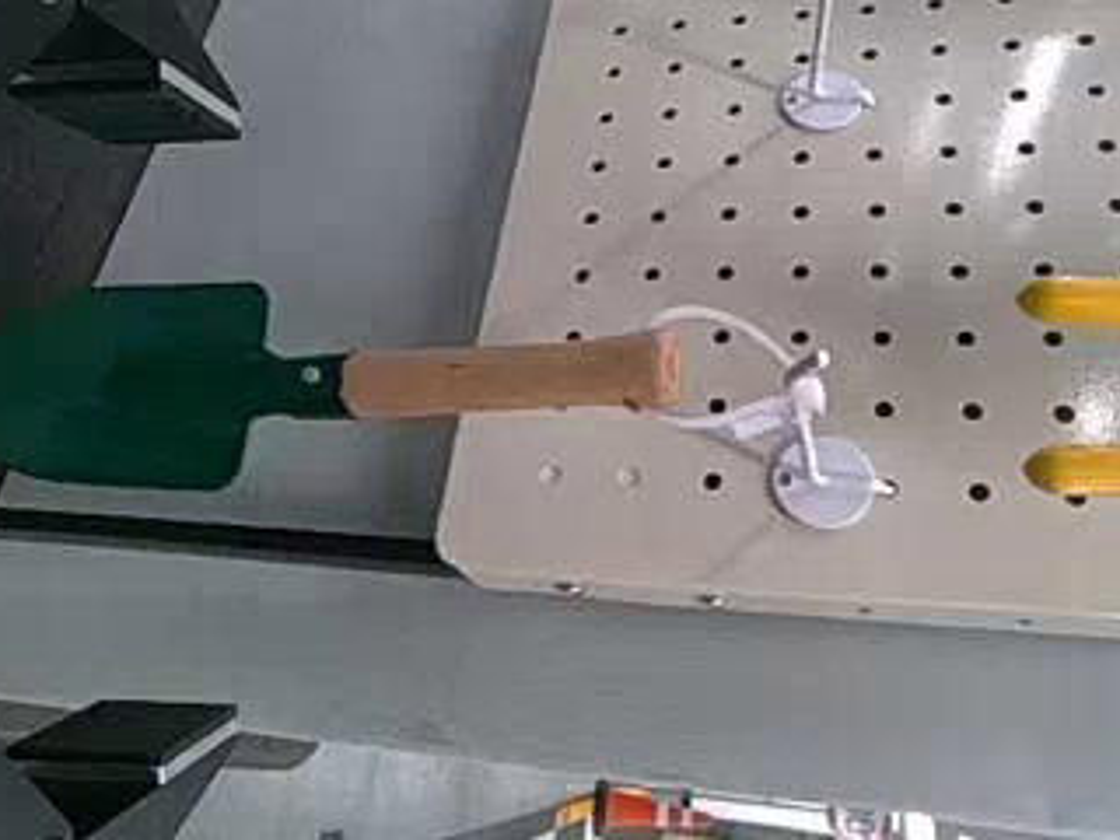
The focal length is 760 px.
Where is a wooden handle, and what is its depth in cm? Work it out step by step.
Pixel: (610, 372)
Edge pixels: (344, 379), (676, 368)
Span in the image = sqrt((676 - 344)^2 + (379 - 368)^2) = 332 px
Actual span: about 8.8 cm
Depth = focal length * actual span / span in the image = 760 * 8.8 / 332 = 20.1 cm
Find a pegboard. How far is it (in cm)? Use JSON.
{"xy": [1097, 138], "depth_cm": 29.3}
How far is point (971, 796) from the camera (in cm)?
24.4
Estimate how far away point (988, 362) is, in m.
0.264
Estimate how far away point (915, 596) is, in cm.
23.7
